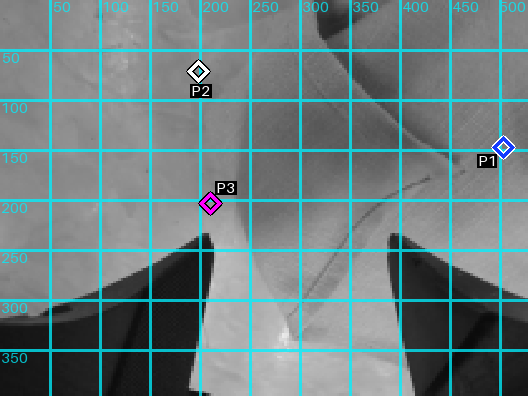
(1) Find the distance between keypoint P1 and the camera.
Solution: Keypoint P1 lies at roughly 5.4 in from the camera.
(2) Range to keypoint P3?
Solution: Relative to the camera, keypoint P3 sits at a depth of 6.6 in.
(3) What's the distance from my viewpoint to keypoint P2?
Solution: The distance from the camera to keypoint P2 is 5.4 in.
